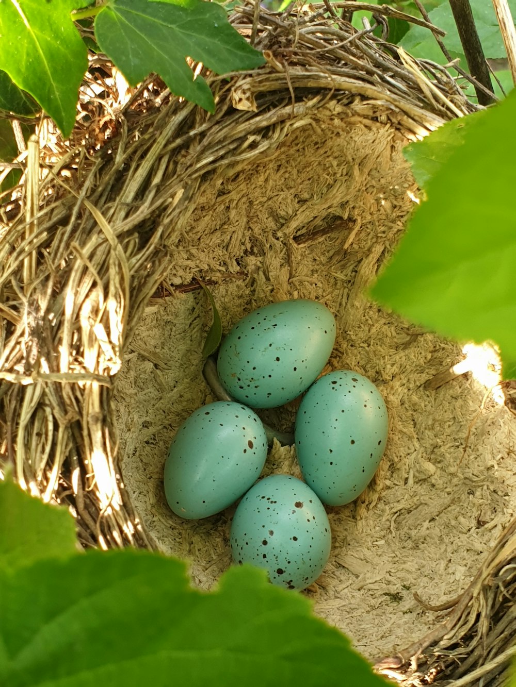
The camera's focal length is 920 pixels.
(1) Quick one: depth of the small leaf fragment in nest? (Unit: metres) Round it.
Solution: 0.18 m
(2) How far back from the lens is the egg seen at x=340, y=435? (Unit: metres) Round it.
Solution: 0.18 m
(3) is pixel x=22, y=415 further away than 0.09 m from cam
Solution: yes
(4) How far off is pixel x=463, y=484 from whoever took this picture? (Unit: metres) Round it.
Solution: 0.18 m
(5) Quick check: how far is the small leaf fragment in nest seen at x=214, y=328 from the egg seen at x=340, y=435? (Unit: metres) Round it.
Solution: 0.03 m
